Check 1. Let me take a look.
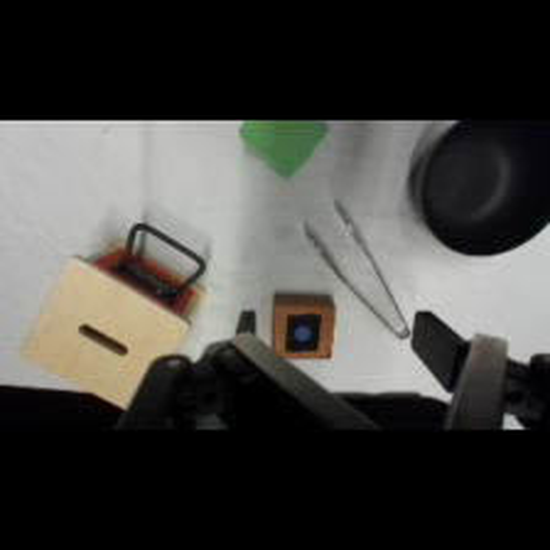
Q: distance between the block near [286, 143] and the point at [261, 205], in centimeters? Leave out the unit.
8.8
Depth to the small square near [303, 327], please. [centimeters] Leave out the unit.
44.2
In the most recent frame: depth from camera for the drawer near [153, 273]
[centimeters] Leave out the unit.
41.5
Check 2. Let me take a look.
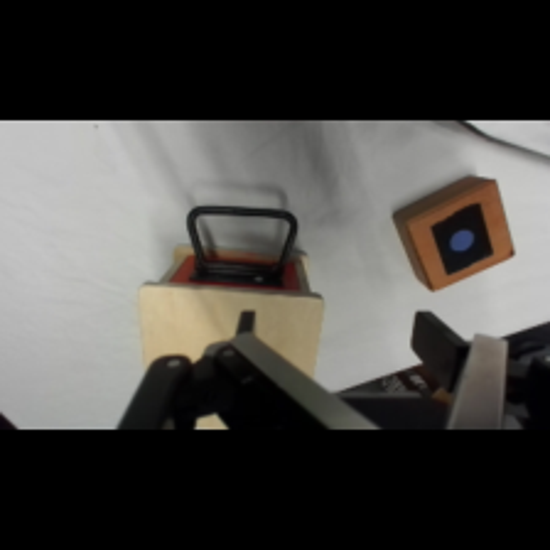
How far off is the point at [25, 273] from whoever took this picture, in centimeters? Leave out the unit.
34.7
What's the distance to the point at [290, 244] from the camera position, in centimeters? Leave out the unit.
28.5
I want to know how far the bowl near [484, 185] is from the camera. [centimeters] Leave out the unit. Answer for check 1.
41.4
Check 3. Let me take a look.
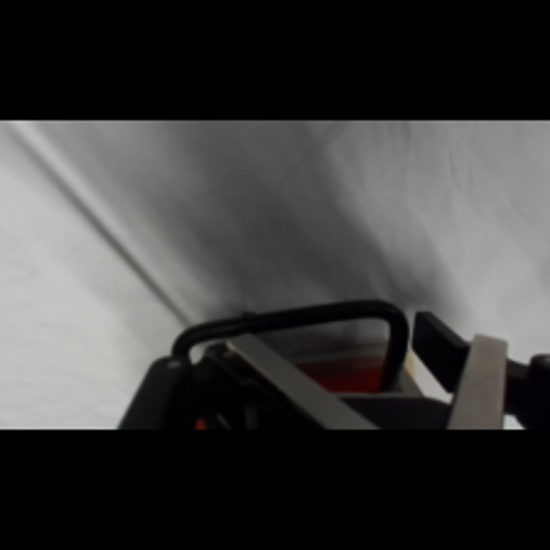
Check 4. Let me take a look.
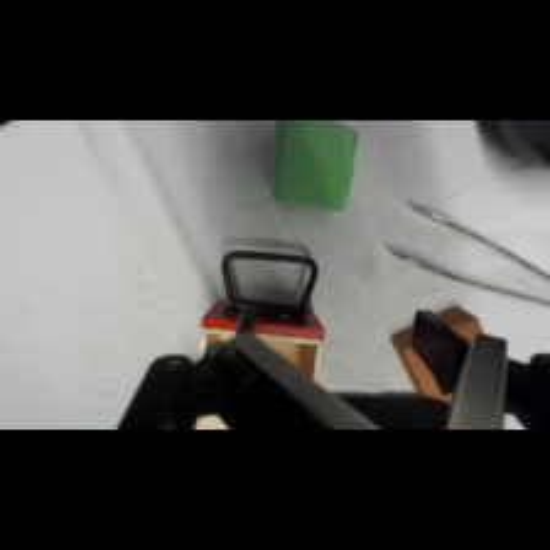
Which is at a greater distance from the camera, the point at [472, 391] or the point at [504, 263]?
point at [504, 263]
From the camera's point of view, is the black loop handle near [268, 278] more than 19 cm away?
Yep
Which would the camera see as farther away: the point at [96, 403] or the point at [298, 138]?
point at [96, 403]
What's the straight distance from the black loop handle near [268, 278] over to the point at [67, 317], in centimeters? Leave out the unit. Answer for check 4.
25.6
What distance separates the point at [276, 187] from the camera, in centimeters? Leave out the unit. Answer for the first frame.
41.2
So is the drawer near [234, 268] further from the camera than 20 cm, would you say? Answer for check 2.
Yep
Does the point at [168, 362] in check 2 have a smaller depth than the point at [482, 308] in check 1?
Yep
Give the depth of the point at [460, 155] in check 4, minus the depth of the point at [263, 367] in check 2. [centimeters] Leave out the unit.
23.3
